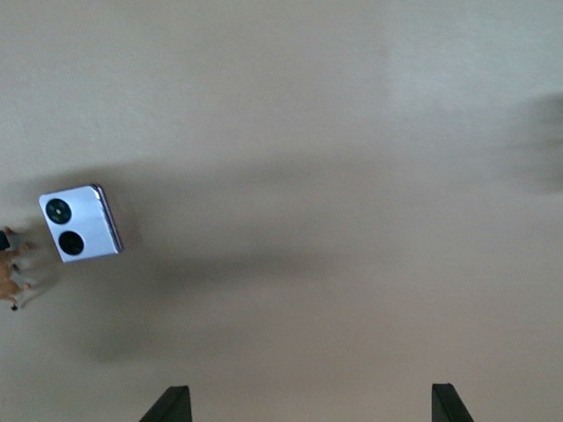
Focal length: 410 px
**Tell me if the phone near (78, 217) would slide into a 3 centimetres opening without touching the sides. Reply YES or NO.**
NO

**Depth of the phone near (78, 217) from the viewer? Measure in centimeters. Just the number.**
48.3

